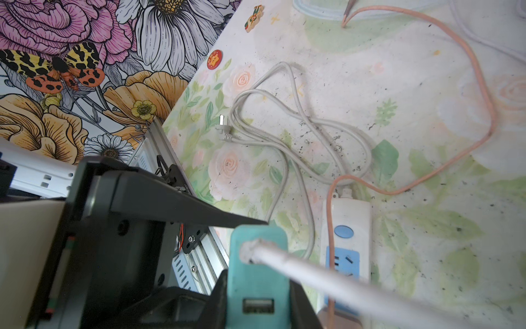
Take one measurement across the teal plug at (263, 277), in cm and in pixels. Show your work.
Physical size ≈ 2.4 cm
Opposite edges: (227, 277), (286, 277)
Size in the image = 286 - 227 = 59 px
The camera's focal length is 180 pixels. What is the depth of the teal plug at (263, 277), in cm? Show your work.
Distance = focal length × physical size / size in the image = 180 × 2.4 / 59 = 7.3 cm
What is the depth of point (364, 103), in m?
0.254
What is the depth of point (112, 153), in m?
0.566
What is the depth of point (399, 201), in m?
0.211
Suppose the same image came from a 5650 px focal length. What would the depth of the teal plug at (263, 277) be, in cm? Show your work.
Distance = focal length × physical size / size in the image = 5650 × 2.4 / 59 = 229.8 cm
